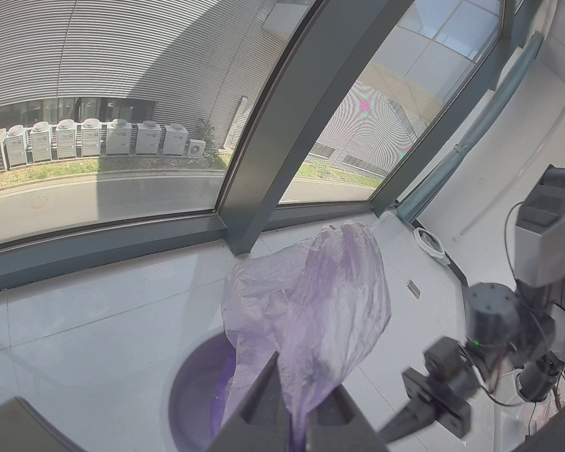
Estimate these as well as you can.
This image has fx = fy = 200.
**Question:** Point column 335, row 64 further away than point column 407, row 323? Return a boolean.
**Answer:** False

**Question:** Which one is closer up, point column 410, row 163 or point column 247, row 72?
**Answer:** Point column 247, row 72

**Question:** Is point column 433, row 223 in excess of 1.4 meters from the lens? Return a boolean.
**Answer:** True

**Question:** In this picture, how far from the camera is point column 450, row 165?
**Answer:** About 1.71 meters

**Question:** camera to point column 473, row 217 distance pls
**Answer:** About 1.87 meters

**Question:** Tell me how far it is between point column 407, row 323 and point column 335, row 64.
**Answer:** About 1.06 meters

